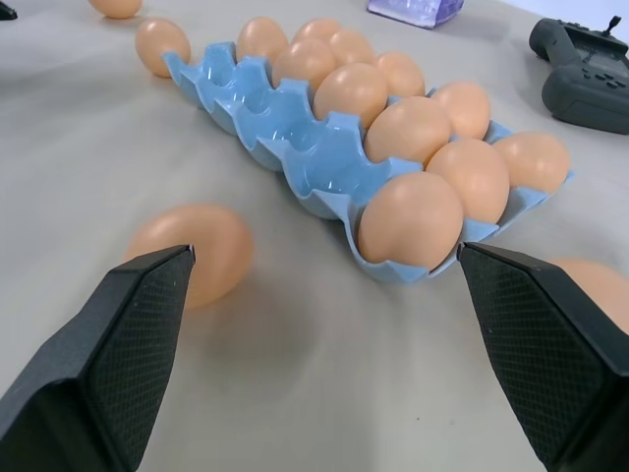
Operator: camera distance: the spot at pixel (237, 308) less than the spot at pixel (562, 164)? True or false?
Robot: True.
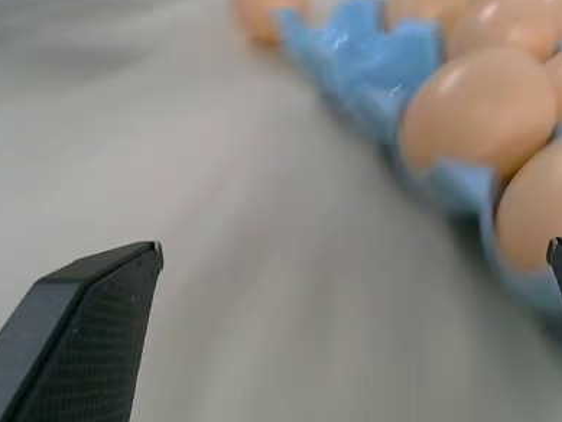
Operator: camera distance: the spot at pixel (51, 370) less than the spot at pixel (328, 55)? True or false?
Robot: True.
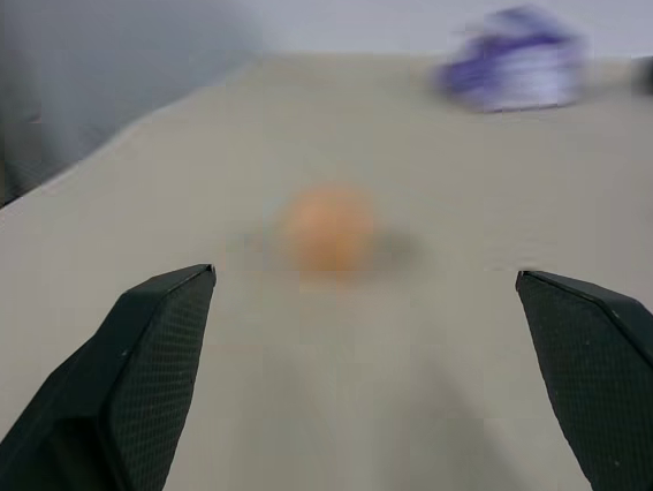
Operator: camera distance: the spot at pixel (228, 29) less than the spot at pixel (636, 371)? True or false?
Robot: False.
